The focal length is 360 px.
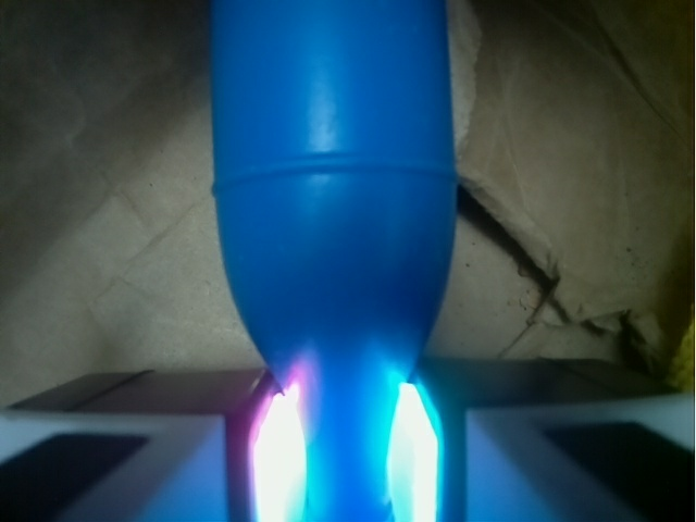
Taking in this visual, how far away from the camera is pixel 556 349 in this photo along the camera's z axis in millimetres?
74

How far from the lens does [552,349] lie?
7.4 cm

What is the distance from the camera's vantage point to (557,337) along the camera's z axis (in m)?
0.074
